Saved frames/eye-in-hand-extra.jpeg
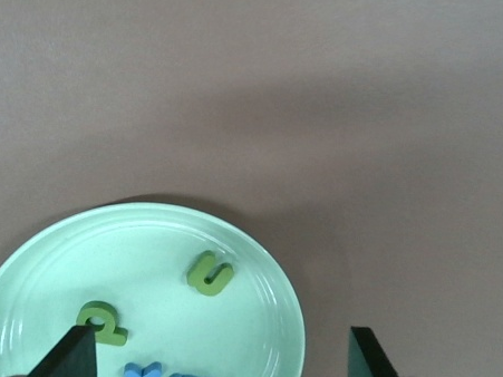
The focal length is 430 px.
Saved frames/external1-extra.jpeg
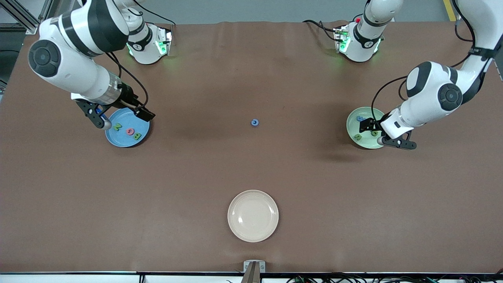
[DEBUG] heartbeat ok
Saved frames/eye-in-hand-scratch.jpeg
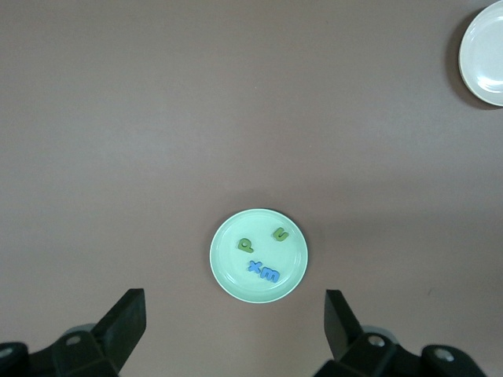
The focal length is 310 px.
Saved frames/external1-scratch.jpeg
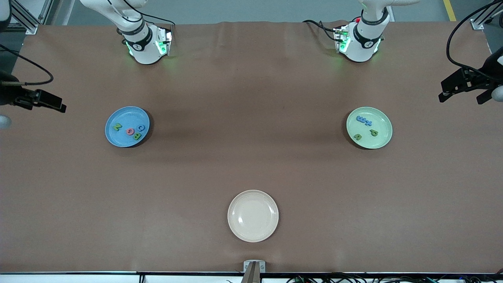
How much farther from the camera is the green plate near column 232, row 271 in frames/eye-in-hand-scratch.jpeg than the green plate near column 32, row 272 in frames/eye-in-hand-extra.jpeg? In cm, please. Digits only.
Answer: 38.9
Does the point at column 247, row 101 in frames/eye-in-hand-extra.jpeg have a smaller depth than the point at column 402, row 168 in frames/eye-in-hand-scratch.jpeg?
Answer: yep
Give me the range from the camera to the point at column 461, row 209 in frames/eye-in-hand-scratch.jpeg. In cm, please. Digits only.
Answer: 63.5
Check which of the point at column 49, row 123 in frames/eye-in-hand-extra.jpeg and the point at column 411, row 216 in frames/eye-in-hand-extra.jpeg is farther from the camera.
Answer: point at column 411, row 216 in frames/eye-in-hand-extra.jpeg
